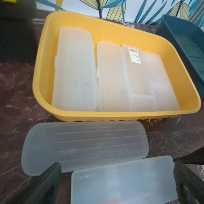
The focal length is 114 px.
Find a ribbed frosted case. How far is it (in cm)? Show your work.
Pixel: (84, 142)
Endpoints: (22, 151), (147, 137)
Apparent size = sqrt((147 - 22)^2 + (151 - 137)^2) = 126 px
True size ≈ 21.9 cm
Depth = focal length * true size / apparent size = 114 * 21.9 / 126 = 19.8 cm
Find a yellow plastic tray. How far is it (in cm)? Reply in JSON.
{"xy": [42, 71], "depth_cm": 18.5}
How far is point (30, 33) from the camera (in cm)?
20.0
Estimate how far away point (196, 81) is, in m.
0.347
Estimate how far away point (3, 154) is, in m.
0.175
